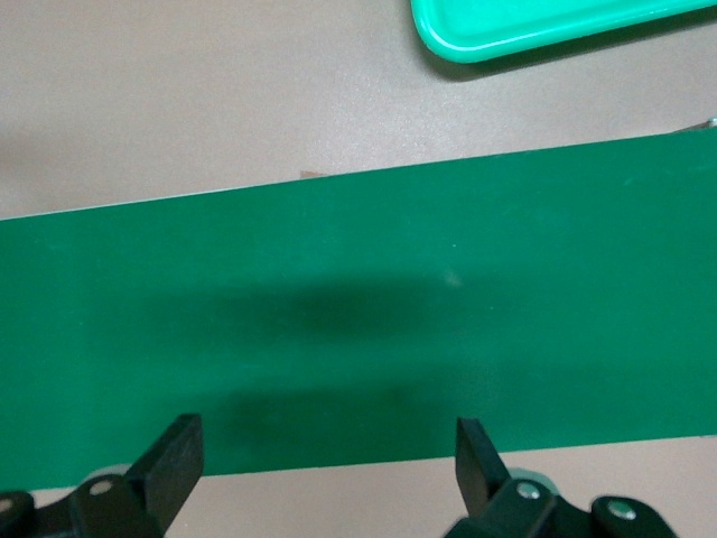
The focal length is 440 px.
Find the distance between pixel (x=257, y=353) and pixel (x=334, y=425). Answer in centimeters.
Best guess: 5.4 centimeters.
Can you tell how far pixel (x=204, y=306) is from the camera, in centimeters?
It's roughly 21.9 centimeters from the lens.
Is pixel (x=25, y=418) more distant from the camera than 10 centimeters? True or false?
True.
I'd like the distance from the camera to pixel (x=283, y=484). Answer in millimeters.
Roughly 307 millimeters.
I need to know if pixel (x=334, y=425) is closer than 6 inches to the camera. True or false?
False.
